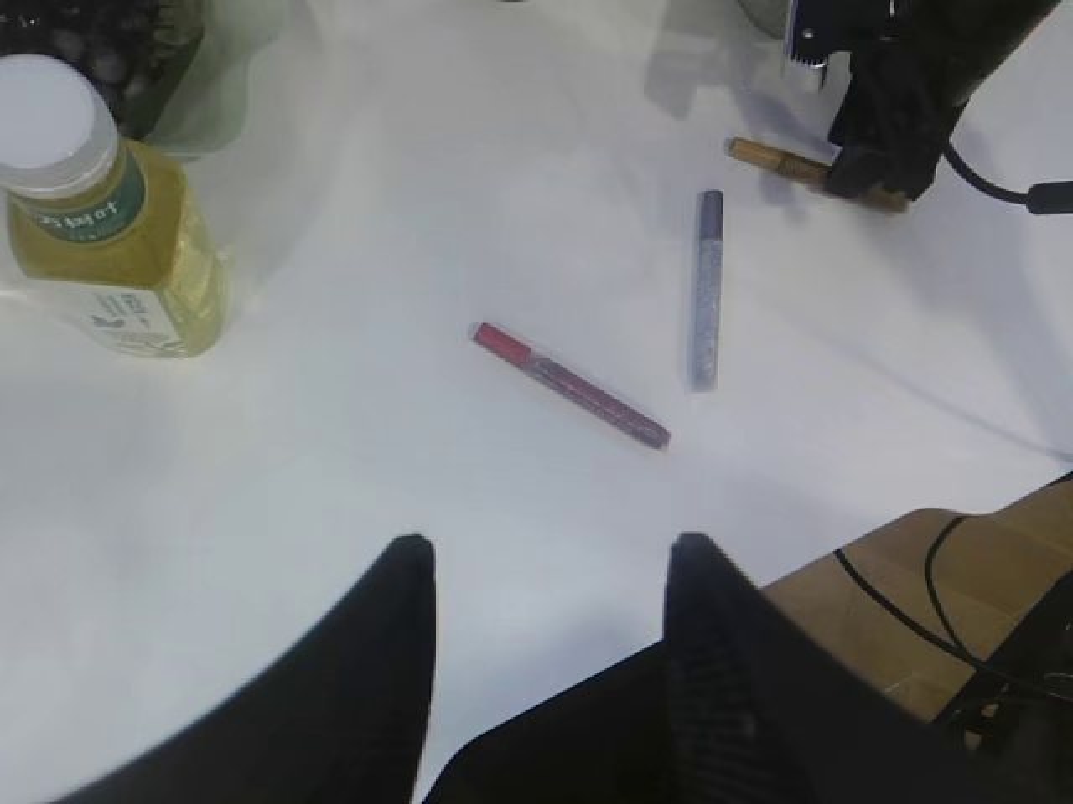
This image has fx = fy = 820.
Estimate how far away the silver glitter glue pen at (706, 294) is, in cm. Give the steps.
True span ≈ 12.8 cm
Opposite edges: (701, 391), (712, 192)
Apparent span = √((712 − 701)² + (391 − 192)²) = 199 px
Depth = focal length × true span / apparent span = 820 × 12.8 / 199 = 52.7 cm
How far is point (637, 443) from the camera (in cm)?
49.0
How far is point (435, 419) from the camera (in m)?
0.464
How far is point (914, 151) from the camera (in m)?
0.468
